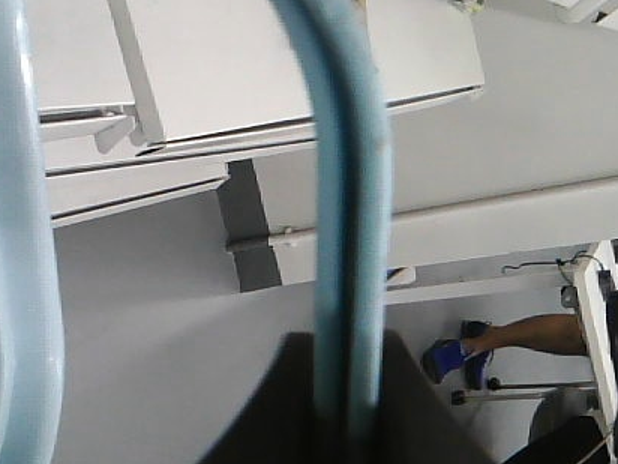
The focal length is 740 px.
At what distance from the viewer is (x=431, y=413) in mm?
89

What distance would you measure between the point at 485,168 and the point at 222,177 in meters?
0.490

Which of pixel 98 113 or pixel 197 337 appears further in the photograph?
pixel 197 337

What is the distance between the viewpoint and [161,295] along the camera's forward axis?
4.682 feet

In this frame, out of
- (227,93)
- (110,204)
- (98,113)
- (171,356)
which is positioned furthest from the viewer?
(171,356)

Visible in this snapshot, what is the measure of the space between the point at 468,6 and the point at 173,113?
30.38 inches

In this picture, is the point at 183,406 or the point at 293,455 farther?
the point at 183,406

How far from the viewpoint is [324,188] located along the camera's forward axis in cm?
9.1

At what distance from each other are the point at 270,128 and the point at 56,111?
0.201 metres

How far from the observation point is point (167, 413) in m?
1.399

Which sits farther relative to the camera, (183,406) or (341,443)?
(183,406)

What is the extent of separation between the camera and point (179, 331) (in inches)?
57.30

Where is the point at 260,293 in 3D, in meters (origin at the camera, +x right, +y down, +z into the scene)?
(-0.109, 0.140, 1.712)

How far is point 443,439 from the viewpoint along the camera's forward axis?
0.084 metres

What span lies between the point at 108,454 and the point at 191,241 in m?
0.442

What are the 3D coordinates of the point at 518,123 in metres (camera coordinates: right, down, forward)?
(0.383, -0.197, 1.335)

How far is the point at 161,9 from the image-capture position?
1.679 ft

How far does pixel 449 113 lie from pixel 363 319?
134.1cm

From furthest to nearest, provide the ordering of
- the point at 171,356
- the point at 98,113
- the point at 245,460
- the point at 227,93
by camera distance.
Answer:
1. the point at 171,356
2. the point at 227,93
3. the point at 98,113
4. the point at 245,460

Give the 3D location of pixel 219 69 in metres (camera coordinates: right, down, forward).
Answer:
(-0.066, -0.121, 0.557)

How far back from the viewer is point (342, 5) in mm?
85

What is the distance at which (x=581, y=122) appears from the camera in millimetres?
1283
